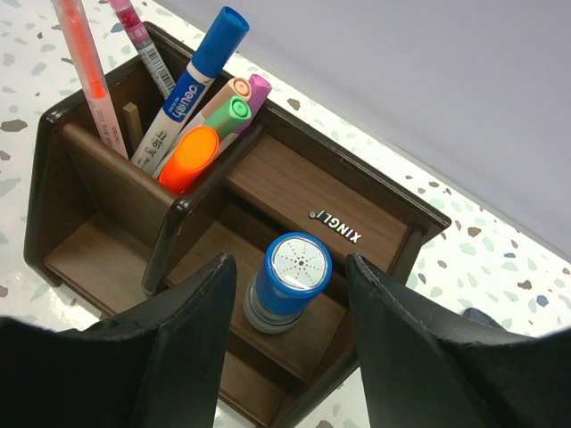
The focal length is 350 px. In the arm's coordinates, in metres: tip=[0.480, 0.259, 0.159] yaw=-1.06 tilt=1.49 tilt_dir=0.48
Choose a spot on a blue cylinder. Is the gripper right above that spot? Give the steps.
Blue cylinder: at (296, 271)
Spot straight below the gripper: (289, 261)
Error right in the picture ≈ 0.000 m
Error up in the picture ≈ -0.009 m
Picture right, in the arm's axes = (cos(yaw), sin(yaw)) = (cos(-1.06), sin(-1.06)) = (0.489, -0.872)
Picture up, in the arm's axes = (-sin(yaw), cos(yaw)) = (0.872, 0.489)
Move = error right * picture right + error up * picture up = 0.000 * (0.489, -0.872) + (-0.009) * (0.872, 0.489) = (-0.008, -0.004) m
New position = tip + move = (0.480, 0.259) + (-0.008, -0.004) = (0.472, 0.255) m
Length of the move = sqrt((-0.008)^2 + (-0.004)^2) = 0.009 m
Lined up (within 0.02 m)? 0.009 < 0.02, so yes
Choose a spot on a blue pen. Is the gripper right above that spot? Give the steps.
Blue pen: at (228, 28)
Spot straight below the gripper: (289, 261)
Error right in the picture ≈ -0.040 m
Error up in the picture ≈ 0.095 m
Picture right, in the arm's axes = (cos(yaw), sin(yaw)) = (cos(-1.06), sin(-1.06)) = (0.489, -0.872)
Picture up, in the arm's axes = (-sin(yaw), cos(yaw)) = (0.872, 0.489)
Move = error right * picture right + error up * picture up = -0.040 * (0.489, -0.872) + 0.095 * (0.872, 0.489) = (0.063, 0.081) m
New position = tip + move = (0.480, 0.259) + (0.063, 0.081) = (0.543, 0.340) m
Length of the move = sqrt(0.063^2 + 0.081^2) = 0.103 m
Lined up (within 0.02 m)? 0.103 >= 0.02, so no
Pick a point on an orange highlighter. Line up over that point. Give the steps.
Orange highlighter: at (197, 149)
Spot straight below the gripper: (289, 261)
Error right in the picture ≈ -0.045 m
Error up in the picture ≈ 0.045 m
Picture right, in the arm's axes = (cos(yaw), sin(yaw)) = (cos(-1.06), sin(-1.06)) = (0.489, -0.872)
Picture up, in the arm's axes = (-sin(yaw), cos(yaw)) = (0.872, 0.489)
Move = error right * picture right + error up * picture up = -0.045 * (0.489, -0.872) + 0.045 * (0.872, 0.489) = (0.017, 0.061) m
New position = tip + move = (0.480, 0.259) + (0.017, 0.061) = (0.497, 0.320) m
Length of the move = sqrt(0.017^2 + 0.061^2) = 0.063 m
Lined up to begin with (within 0.02 m)? 0.063 >= 0.02, so no
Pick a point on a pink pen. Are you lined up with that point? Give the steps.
Pink pen: at (163, 85)
Spot straight below the gripper: (289, 261)
Error right in the picture ≈ -0.072 m
Error up in the picture ≈ 0.103 m
Picture right, in the arm's axes = (cos(yaw), sin(yaw)) = (cos(-1.06), sin(-1.06)) = (0.489, -0.872)
Picture up, in the arm's axes = (-sin(yaw), cos(yaw)) = (0.872, 0.489)
Move = error right * picture right + error up * picture up = -0.072 * (0.489, -0.872) + 0.103 * (0.872, 0.489) = (0.055, 0.113) m
New position = tip + move = (0.480, 0.259) + (0.055, 0.113) = (0.535, 0.372) m
Length of the move = sqrt(0.055^2 + 0.113^2) = 0.126 m
Lined up (within 0.02 m)? 0.126 >= 0.02, so no
